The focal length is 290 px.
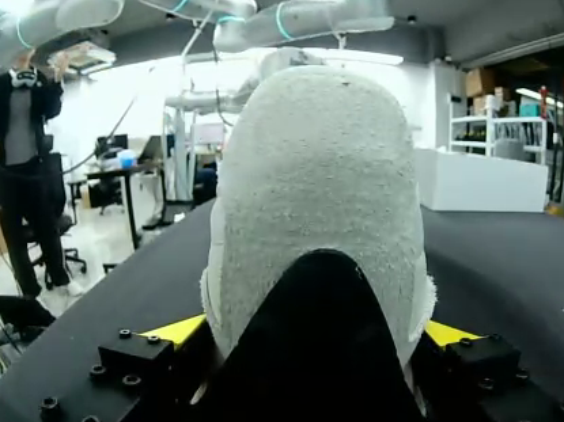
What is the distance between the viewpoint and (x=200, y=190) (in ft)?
8.188

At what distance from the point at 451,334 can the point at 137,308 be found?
18.2 centimetres

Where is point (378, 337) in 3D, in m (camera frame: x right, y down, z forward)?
(0.023, 0.030, 0.062)

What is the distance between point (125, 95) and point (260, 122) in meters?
5.673

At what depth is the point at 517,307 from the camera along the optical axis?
0.142 metres

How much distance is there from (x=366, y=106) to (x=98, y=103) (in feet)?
19.878

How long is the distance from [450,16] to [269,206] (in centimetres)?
508.6

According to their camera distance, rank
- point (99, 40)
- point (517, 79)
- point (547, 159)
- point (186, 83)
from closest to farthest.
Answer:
point (186, 83)
point (547, 159)
point (517, 79)
point (99, 40)

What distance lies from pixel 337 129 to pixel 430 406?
9.3cm

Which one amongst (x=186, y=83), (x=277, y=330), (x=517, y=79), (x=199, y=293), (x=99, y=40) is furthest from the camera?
(x=99, y=40)

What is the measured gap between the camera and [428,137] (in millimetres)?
4429

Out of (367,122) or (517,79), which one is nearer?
(367,122)

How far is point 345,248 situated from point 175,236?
291 mm

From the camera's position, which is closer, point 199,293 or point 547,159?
point 199,293

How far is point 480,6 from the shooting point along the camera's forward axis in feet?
8.430

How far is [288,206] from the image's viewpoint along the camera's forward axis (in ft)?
0.229

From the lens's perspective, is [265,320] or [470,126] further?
[470,126]

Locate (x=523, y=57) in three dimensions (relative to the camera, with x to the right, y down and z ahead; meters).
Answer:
(3.571, -2.422, 2.730)

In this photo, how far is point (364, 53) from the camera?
165.60 inches

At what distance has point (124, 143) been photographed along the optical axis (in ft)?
15.014

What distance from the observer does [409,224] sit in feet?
0.237

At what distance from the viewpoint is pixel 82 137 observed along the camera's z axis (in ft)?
14.899

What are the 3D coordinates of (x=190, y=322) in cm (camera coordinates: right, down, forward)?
(-3.6, 4.2, 10.1)
